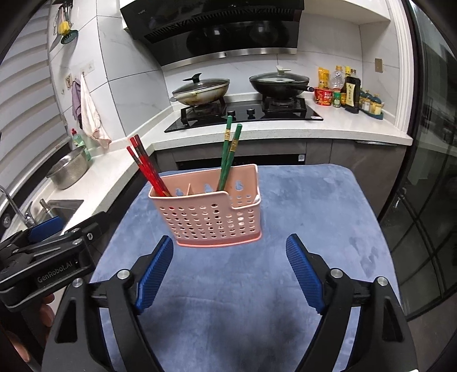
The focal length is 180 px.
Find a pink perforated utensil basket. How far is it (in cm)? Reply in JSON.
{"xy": [202, 219], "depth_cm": 30.0}
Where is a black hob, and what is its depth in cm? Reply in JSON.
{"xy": [265, 109], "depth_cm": 81.1}
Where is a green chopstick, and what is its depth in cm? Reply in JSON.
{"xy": [230, 156], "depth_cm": 26.7}
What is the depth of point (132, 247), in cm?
37.8
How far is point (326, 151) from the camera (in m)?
0.67
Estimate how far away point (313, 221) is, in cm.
36.0
